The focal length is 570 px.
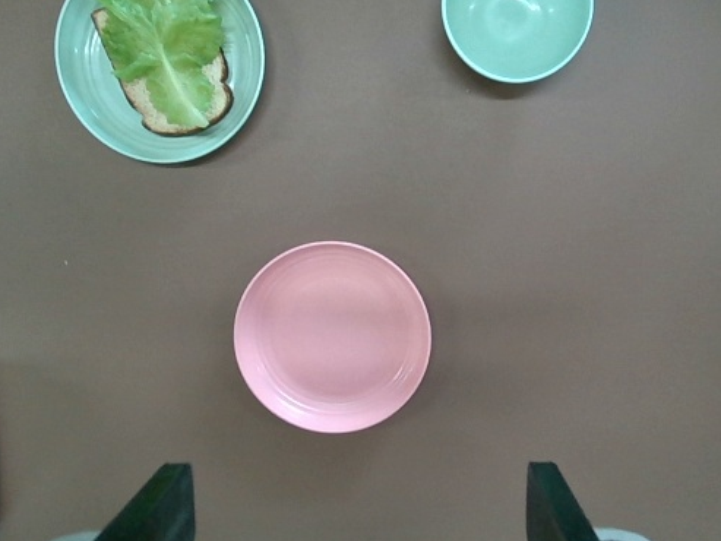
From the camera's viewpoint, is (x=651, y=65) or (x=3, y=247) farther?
(x=3, y=247)

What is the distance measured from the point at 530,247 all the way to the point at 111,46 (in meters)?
0.45

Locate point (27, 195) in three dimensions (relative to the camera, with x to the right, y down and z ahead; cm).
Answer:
(-34.2, -7.8, 60.1)

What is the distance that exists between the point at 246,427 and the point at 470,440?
0.790 feet

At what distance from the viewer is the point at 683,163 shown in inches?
21.40

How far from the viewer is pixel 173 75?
53.8 centimetres

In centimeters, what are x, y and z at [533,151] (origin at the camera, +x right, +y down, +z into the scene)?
(17.3, -11.9, 55.4)

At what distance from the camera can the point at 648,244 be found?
558 mm

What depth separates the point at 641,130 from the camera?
0.54m

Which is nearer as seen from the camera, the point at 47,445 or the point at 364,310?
the point at 364,310

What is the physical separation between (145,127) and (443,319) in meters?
0.36

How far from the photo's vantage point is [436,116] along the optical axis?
55.7 cm

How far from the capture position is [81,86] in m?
0.56

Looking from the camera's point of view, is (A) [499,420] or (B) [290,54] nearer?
(B) [290,54]

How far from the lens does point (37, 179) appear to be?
598 millimetres

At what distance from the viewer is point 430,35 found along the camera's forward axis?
546 millimetres

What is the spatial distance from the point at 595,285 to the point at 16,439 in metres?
0.64

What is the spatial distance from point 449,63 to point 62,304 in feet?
1.55

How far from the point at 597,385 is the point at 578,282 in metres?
0.11

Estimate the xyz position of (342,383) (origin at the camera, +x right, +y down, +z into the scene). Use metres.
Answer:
(-0.018, 0.119, 0.603)

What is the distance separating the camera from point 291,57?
0.56 metres
